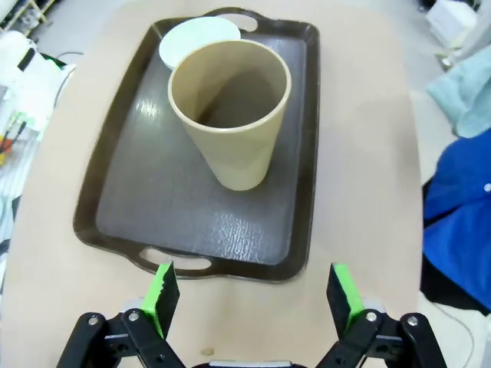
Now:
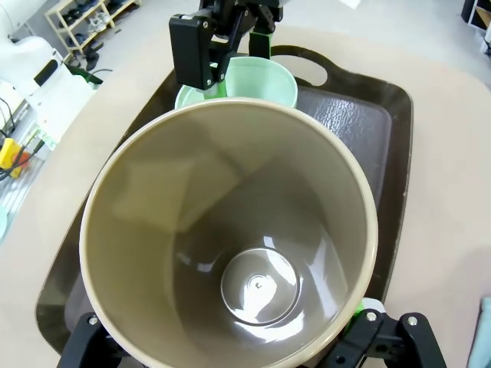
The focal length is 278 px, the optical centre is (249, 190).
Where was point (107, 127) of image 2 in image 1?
[97, 86]
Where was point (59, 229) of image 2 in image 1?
[76, 166]
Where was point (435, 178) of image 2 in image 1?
[342, 77]
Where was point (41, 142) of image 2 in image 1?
[24, 123]
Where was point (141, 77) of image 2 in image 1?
[115, 47]
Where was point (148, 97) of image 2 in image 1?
[126, 59]
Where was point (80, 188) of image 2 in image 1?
[87, 132]
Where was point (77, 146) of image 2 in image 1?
[74, 106]
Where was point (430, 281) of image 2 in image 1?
[350, 137]
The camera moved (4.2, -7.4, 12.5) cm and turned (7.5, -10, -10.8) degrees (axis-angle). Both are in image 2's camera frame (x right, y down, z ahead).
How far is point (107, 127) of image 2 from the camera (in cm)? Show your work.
Same point in image 1: (97, 86)
Lens distortion: too large to triangulate
Depth by eye ≈ 33.9 cm
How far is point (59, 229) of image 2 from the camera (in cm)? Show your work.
Same point in image 1: (76, 166)
Lens distortion: too large to triangulate
Depth by eye ≈ 27.7 cm
